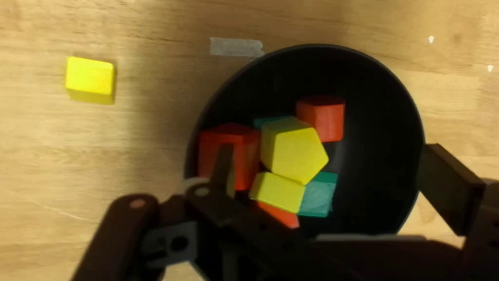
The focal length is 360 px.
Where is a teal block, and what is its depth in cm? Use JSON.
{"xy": [317, 197], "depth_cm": 24.6}
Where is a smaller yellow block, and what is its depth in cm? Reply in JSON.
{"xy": [278, 192], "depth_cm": 22.1}
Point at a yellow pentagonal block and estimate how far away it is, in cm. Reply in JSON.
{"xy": [297, 153], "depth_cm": 22.4}
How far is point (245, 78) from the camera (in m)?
0.225
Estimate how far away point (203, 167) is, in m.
0.240
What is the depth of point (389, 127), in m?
0.269
